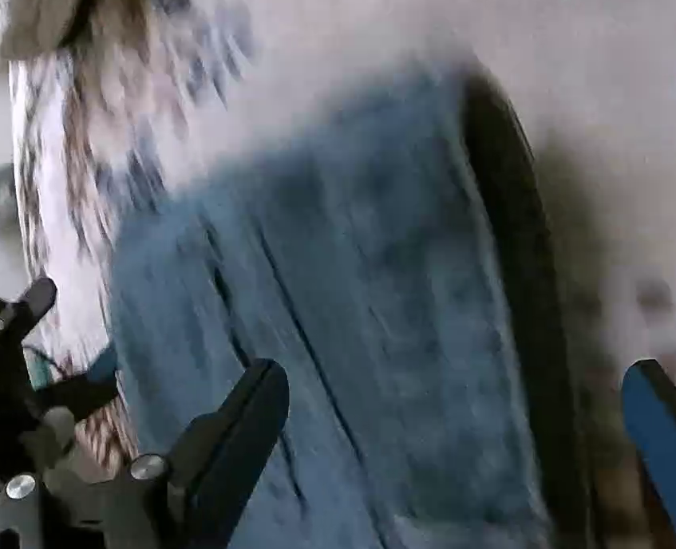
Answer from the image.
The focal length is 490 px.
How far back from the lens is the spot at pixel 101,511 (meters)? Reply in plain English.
The spot at pixel 101,511 has a depth from the camera of 0.066 meters.
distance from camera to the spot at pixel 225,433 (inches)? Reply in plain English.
The z-distance from the camera to the spot at pixel 225,433 is 3.4 inches.
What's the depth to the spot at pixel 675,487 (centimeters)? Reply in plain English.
The estimated depth of the spot at pixel 675,487 from the camera is 6.7 centimeters.
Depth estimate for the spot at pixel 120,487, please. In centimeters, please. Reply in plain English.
Looking through the camera, the spot at pixel 120,487 is about 7.1 centimeters away.
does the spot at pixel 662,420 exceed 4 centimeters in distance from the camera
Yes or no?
yes
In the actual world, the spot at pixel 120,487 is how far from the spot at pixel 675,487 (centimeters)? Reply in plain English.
The 3D distance between the spot at pixel 120,487 and the spot at pixel 675,487 comes to 9.5 centimeters.
